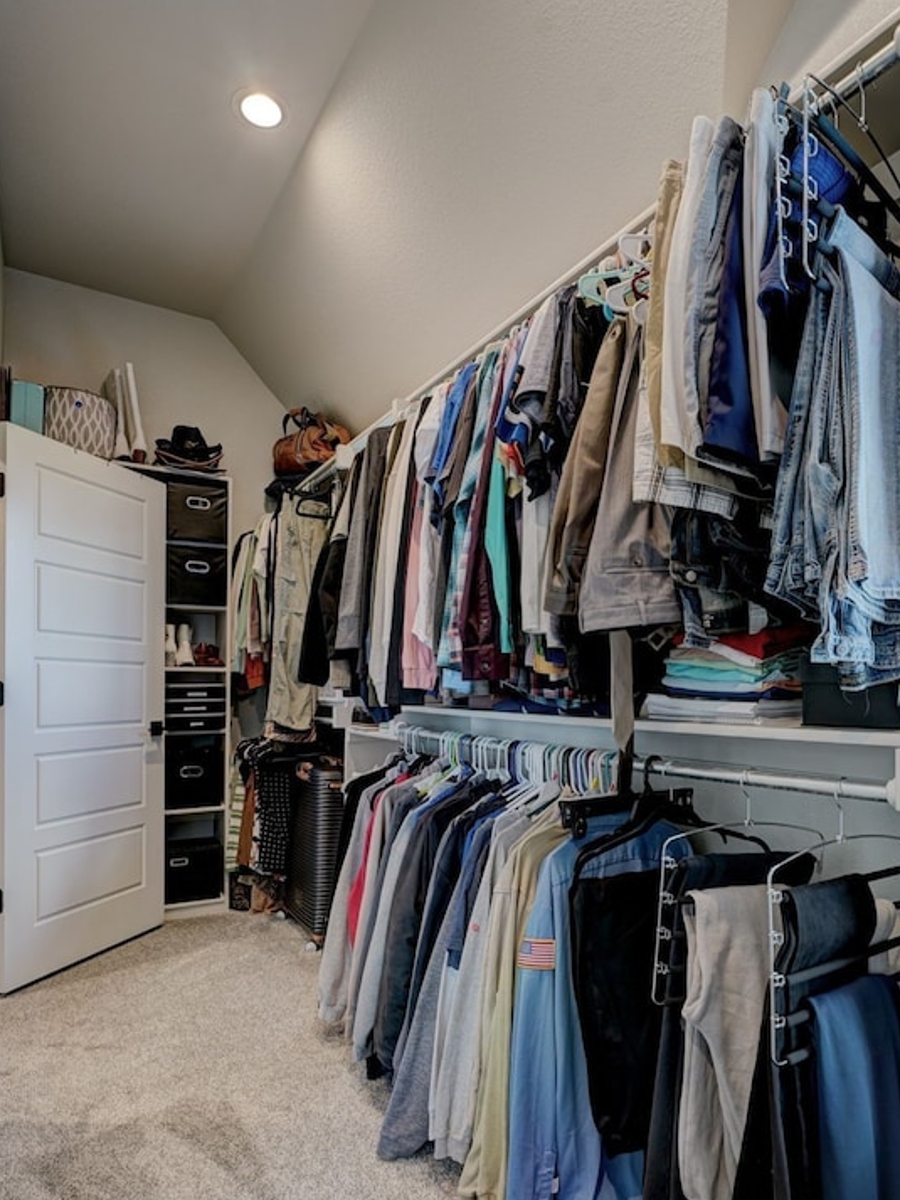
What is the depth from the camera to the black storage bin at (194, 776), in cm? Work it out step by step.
Edge pixels: (194, 734), (194, 808)
True span across the line of sight ≈ 36.0 cm
Span in the image = 808 − 734 = 74 px
Focal length ≈ 750 px
Distance = focal length × true span ÷ span in the image = 750 × 36.0 ÷ 74 = 364.9 cm
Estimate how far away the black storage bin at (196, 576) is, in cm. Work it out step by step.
Edge pixels: (196, 546), (196, 606)
True span across the line of sight ≈ 29.5 cm
Span in the image = 606 − 546 = 60 px
Distance = focal length × true span ÷ span in the image = 750 × 29.5 ÷ 60 = 368.8 cm
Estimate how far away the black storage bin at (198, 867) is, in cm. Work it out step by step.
Edge pixels: (193, 838), (193, 904)
True span across the line of sight ≈ 31.8 cm
Span in the image = 904 − 838 = 66 px
Distance = focal length × true span ÷ span in the image = 750 × 31.8 ÷ 66 = 361.4 cm
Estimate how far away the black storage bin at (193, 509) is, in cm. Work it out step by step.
Edge pixels: (196, 484), (196, 543)
True span across the line of sight ≈ 28.9 cm
Span in the image = 543 − 484 = 59 px
Distance = focal length × true span ÷ span in the image = 750 × 28.9 ÷ 59 = 367.4 cm
